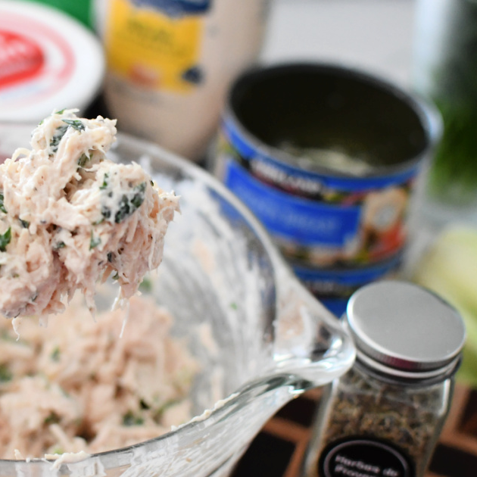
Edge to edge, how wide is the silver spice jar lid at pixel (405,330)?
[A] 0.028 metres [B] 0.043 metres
B

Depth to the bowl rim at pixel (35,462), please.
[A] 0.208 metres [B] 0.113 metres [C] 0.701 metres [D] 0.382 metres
D

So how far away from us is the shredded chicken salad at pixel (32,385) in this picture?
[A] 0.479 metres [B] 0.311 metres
A

